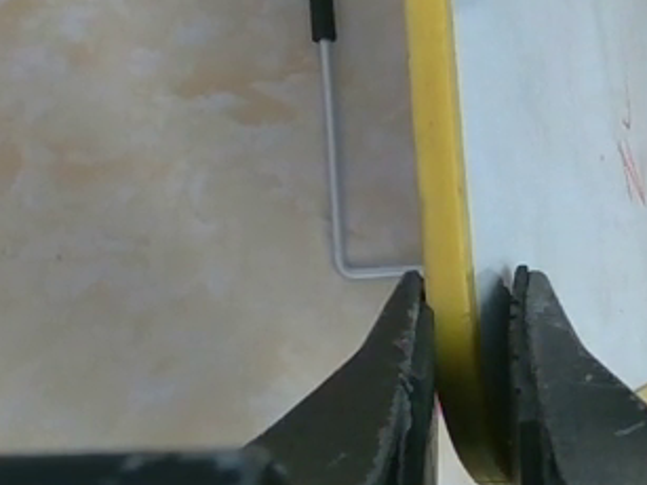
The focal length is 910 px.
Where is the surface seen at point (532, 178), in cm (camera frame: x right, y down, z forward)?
(3.7, -1.1, 15.7)

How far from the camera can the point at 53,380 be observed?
370 mm

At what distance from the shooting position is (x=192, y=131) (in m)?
0.38

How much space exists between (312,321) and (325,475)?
30.4 cm

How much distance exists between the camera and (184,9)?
0.39 meters

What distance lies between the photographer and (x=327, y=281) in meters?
0.38

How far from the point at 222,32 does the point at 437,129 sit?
280mm

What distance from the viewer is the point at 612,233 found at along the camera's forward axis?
0.22m

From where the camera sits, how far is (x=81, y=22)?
38.7 cm

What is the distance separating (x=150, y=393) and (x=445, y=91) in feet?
0.89

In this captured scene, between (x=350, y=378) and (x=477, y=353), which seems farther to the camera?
(x=477, y=353)

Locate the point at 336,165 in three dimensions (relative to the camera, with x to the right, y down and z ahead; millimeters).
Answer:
(6, -32, 385)

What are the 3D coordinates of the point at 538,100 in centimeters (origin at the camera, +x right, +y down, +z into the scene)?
(4.1, -2.7, 16.8)

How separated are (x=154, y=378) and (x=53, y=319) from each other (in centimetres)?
4.4

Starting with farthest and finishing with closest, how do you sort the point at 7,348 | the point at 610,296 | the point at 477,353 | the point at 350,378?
the point at 7,348, the point at 610,296, the point at 477,353, the point at 350,378

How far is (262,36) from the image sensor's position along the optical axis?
0.39 metres

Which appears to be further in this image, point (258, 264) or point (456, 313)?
point (258, 264)

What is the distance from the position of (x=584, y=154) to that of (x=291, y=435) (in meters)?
0.14

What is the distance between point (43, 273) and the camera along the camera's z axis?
0.37m

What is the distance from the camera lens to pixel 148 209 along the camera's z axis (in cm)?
37.9

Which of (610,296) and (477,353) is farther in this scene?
(610,296)

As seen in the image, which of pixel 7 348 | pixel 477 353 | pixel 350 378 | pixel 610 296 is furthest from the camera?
pixel 7 348

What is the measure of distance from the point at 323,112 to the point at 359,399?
0.30 meters
